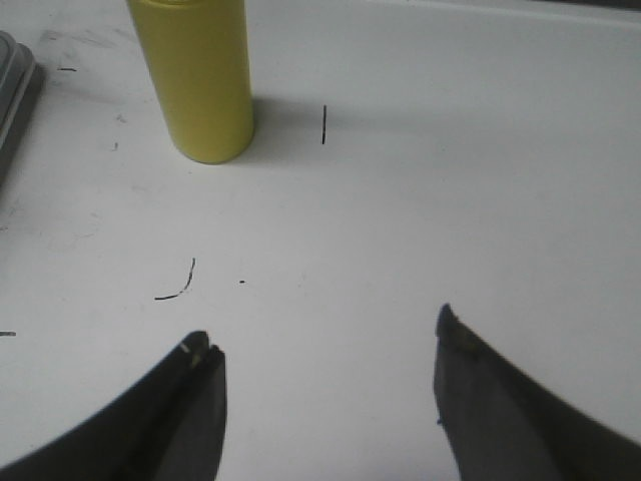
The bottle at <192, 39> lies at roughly 0.265 meters from the camera.
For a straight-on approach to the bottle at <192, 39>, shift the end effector 0.071 meters left and 0.072 meters up.
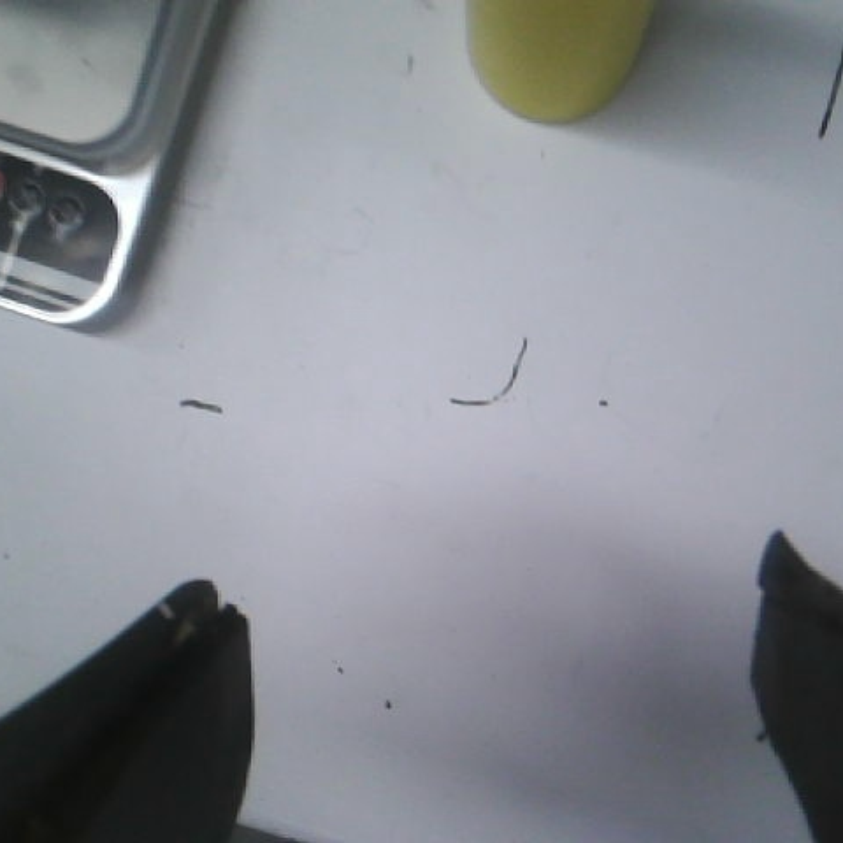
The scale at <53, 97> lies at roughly 0.288 meters from the camera.
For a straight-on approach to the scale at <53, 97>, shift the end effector 0.145 meters left and 0.064 meters up.
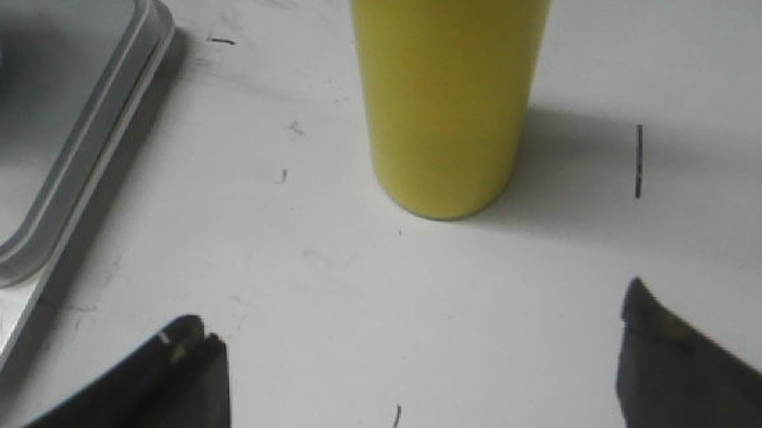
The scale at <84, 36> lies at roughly 0.283 meters from the camera.
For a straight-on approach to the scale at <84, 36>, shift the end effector 0.143 meters left and 0.029 meters up.
